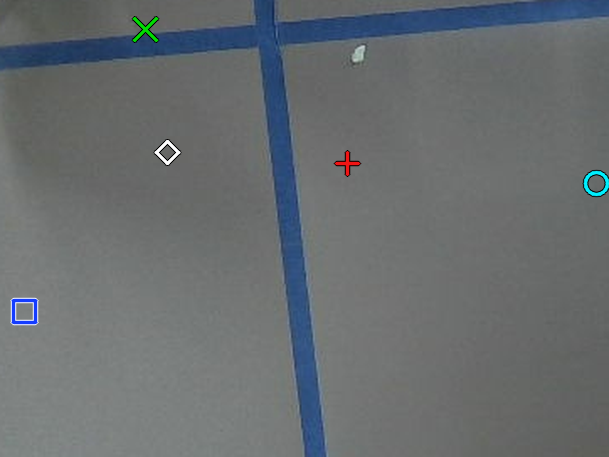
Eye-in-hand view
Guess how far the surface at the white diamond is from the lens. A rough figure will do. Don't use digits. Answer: Thirty-six centimetres
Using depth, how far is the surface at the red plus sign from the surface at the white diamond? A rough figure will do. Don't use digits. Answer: Eight centimetres
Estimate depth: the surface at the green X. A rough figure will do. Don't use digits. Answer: Thirty-six centimetres
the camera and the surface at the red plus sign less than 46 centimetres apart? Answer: Yes
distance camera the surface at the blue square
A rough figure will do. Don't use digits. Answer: Thirty-six centimetres
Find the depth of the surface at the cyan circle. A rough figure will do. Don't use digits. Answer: Thirty-five centimetres
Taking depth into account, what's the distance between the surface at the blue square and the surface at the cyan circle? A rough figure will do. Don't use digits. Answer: Twenty-seven centimetres
